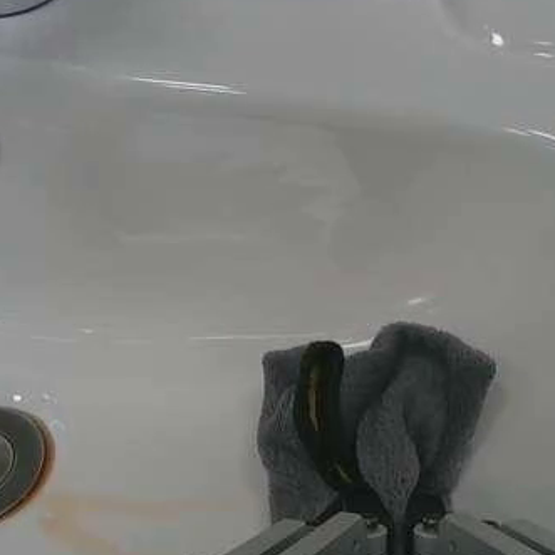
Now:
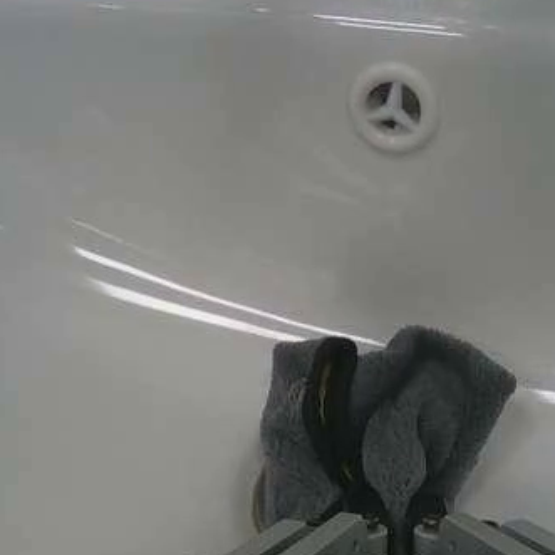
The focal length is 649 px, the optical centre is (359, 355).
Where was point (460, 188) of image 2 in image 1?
[27, 192]
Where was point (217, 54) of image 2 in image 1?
out of view
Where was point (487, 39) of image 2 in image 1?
[10, 72]
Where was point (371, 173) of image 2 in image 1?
out of view
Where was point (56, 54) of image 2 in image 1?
out of view
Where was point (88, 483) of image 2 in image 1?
out of view
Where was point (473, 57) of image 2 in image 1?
[3, 87]
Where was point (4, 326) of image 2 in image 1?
out of view
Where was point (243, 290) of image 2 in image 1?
out of view
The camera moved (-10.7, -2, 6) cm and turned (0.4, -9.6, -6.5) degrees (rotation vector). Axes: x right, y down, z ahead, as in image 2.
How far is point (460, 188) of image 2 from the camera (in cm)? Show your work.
Same point in image 1: (27, 192)
Lens distortion: small
Corrected for the turn = (27, 192) rotated by (-0.4, 9.6, 6.5) degrees = (173, 179)
Shift in x = 173 - 460 = -287 px
Pixels from centre = 173 - 359 = -186 px
Depth = (focal length * move right - pixels from centre * move ahead) / shift = (649 * (-10.7) - (-186) * 6) / (-287) = (-6944.3 - (-1116)) / (-287) = -5828.3 / (-287) = 20.3 cm
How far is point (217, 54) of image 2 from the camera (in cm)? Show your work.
Same point in image 1: out of view, so can't triangulate
Depth by eye ~ 20.4 cm
